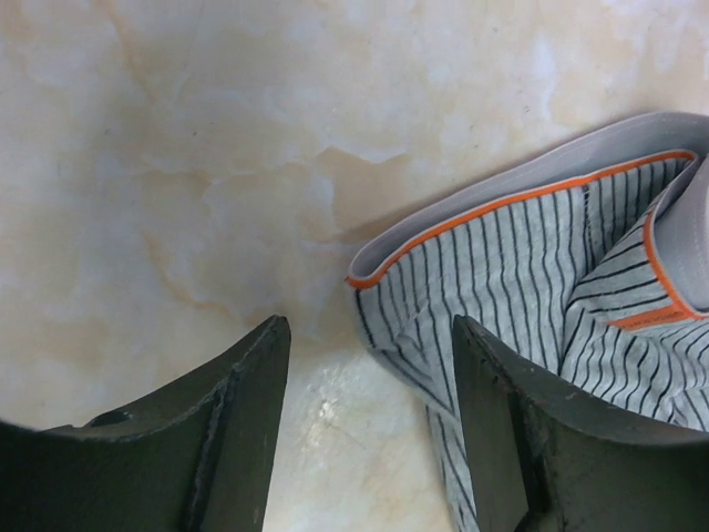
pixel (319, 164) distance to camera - 15 centimeters
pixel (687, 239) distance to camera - 16 centimeters
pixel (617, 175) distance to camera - 17 centimeters
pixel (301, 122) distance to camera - 14 centimeters
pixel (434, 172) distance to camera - 16 centimeters
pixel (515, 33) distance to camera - 16 centimeters
